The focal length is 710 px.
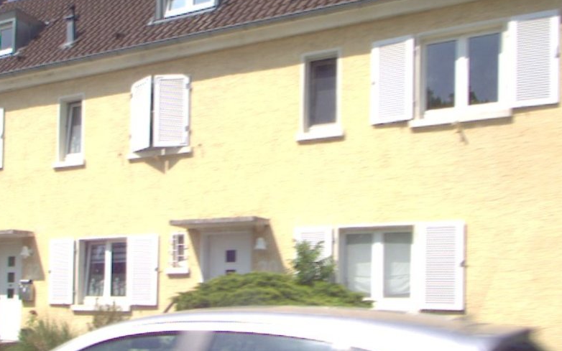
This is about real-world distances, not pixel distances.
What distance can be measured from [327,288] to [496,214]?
273 cm

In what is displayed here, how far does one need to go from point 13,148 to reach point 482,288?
10299mm

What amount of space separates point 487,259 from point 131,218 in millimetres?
6711

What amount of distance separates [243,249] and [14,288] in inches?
236

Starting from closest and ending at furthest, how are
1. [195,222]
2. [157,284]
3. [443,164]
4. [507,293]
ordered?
[507,293] → [443,164] → [195,222] → [157,284]

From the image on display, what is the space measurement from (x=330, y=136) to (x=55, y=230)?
20.6 ft

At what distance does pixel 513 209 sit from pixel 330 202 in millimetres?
2853

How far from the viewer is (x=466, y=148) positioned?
11.4 meters

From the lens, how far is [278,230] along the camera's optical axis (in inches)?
490

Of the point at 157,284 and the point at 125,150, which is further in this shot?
the point at 125,150

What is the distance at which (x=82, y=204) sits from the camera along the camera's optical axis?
14.4 meters

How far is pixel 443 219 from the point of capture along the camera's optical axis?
11361 mm

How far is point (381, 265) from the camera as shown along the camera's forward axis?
11.8 meters

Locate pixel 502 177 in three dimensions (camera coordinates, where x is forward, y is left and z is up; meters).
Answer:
(11.10, -3.27, -0.07)

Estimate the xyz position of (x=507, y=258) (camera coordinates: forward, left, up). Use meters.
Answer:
(10.86, -3.34, -1.22)

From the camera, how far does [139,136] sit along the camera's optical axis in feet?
45.7

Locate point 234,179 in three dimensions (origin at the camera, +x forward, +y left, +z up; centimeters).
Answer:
(1298, 86, -7)

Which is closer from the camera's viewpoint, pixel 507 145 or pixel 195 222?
pixel 507 145

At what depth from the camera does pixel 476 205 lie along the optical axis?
11189 millimetres

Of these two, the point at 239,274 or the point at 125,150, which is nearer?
the point at 239,274

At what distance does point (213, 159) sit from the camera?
13251 millimetres

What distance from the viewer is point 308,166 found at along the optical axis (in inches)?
491

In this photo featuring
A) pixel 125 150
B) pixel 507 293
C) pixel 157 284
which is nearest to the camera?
pixel 507 293
